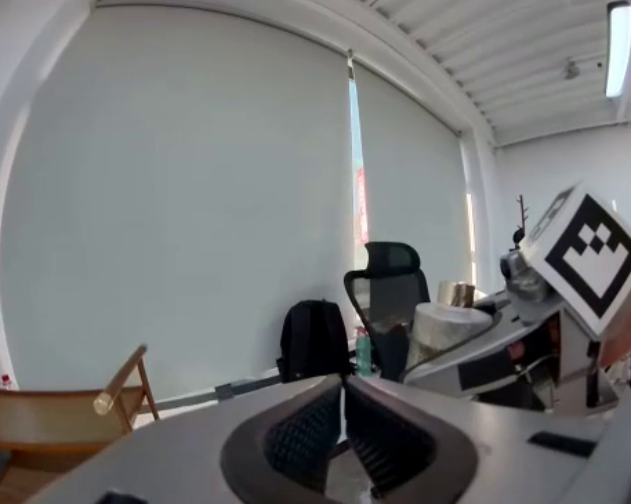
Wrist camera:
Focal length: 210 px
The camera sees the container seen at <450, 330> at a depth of 4.9 inches.
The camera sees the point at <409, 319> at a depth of 36.6 inches.
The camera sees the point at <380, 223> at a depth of 53.9 inches.
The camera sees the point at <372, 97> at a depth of 57.2 inches.
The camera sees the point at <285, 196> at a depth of 42.0 inches.
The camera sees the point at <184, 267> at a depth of 32.2 inches.
